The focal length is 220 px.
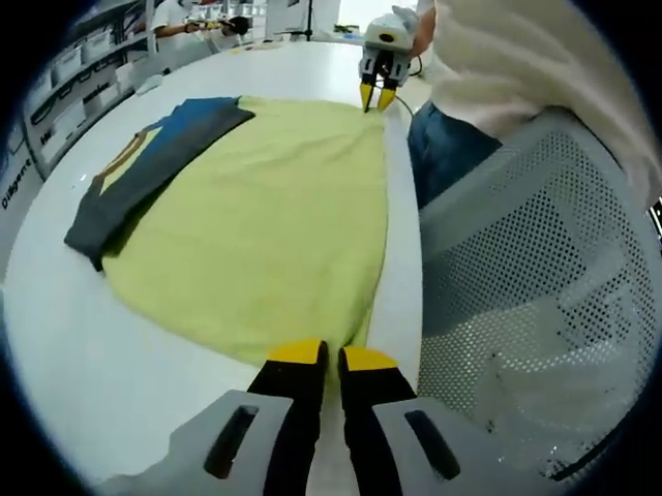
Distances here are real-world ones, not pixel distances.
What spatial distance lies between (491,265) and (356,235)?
0.376ft

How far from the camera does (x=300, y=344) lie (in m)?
0.105

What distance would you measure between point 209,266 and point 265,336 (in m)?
0.065

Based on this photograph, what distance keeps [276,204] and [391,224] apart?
0.319 feet

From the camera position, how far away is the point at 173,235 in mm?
148

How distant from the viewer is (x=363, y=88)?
28.2 cm

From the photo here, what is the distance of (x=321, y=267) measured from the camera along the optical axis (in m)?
0.150

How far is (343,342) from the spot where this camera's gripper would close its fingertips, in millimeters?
11

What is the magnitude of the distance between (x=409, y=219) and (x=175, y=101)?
0.570 m

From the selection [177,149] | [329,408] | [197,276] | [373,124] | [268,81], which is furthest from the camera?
[268,81]

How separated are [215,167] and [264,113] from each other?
0.141 m

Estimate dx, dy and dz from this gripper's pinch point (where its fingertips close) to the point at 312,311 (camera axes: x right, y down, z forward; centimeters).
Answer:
(-1.1, -1.0, 0.9)

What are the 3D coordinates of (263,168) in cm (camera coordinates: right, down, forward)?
(-7.1, -7.7, 19.8)

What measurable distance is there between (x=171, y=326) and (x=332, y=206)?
0.512 ft

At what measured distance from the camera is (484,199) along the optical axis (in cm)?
14.3

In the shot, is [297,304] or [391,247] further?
[391,247]

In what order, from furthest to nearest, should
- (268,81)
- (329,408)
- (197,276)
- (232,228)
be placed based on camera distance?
(268,81) > (232,228) > (197,276) > (329,408)

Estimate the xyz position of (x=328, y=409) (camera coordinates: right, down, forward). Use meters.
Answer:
(-0.004, 0.094, 0.102)

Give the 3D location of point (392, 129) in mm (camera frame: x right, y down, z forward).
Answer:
(82, -170, 277)

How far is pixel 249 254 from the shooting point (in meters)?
0.148

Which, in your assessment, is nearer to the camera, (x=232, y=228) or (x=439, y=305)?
(x=232, y=228)

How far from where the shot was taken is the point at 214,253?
0.145 m

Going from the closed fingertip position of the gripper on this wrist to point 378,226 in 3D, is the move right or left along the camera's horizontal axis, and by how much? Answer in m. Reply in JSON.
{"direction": "right", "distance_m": 0.037}

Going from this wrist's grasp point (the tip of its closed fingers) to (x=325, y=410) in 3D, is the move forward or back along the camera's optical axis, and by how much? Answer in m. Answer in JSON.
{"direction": "back", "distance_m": 0.023}

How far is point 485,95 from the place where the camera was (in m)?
0.119

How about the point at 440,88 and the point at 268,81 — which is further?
the point at 268,81

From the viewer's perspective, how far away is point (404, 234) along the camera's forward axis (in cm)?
17.6
